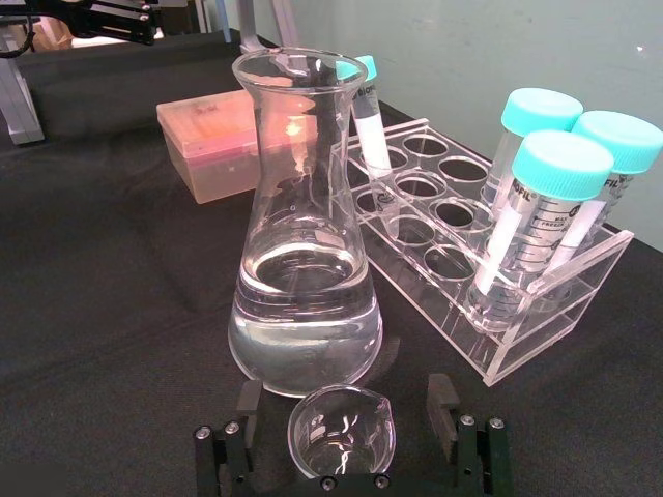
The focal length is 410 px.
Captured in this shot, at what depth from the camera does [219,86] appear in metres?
0.523

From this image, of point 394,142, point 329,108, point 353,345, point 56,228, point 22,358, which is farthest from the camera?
point 56,228

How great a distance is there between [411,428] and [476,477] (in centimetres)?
8.6

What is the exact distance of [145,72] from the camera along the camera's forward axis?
1.801 feet

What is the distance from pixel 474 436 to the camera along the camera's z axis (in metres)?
0.126

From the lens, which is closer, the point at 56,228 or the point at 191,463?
the point at 191,463

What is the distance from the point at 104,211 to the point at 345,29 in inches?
30.41

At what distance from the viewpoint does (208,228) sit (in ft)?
1.014

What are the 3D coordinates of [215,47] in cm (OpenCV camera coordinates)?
(-18.1, -32.1, 64.2)

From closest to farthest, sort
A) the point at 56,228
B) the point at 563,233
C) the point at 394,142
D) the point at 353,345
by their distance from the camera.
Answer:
the point at 563,233, the point at 353,345, the point at 394,142, the point at 56,228

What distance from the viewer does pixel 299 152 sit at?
0.139 meters

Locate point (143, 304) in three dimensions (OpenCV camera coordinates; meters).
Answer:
(-0.116, 0.034, 0.252)

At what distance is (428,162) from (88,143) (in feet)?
1.107

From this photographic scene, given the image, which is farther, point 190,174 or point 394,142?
point 190,174

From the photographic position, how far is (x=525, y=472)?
0.185 m

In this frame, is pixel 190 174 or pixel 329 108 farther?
pixel 190 174

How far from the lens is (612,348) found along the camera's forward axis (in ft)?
0.773

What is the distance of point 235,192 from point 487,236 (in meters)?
0.217

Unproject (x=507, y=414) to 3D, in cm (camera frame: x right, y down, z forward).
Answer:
(9.0, 8.4, 20.5)

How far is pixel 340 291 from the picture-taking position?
7.29 inches

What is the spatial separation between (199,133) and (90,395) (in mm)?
198

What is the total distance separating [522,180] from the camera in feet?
0.530

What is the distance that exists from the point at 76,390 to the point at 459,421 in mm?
190
